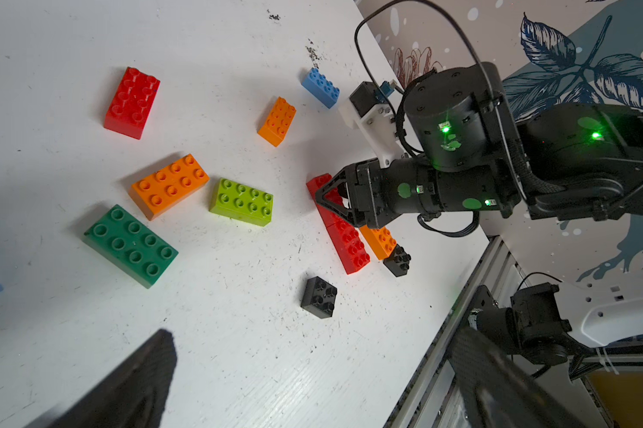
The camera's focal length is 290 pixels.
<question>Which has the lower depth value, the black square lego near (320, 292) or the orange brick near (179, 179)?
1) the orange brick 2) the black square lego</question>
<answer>1</answer>
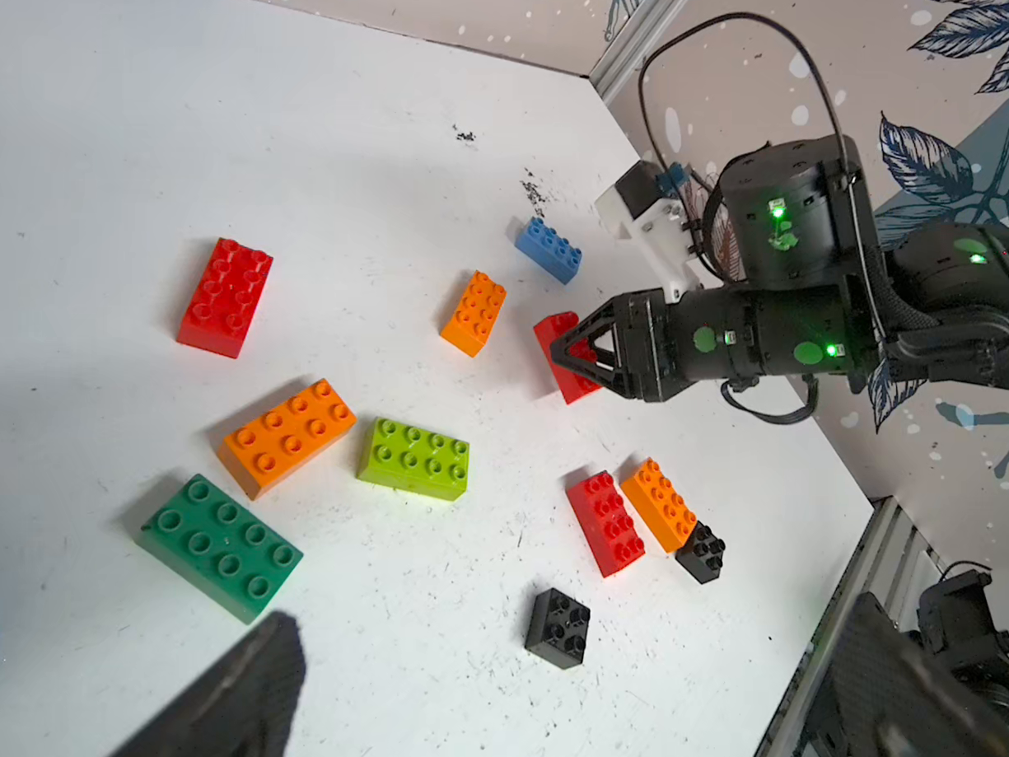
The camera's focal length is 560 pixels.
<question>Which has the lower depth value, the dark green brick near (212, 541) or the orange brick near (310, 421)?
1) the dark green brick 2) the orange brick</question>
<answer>1</answer>
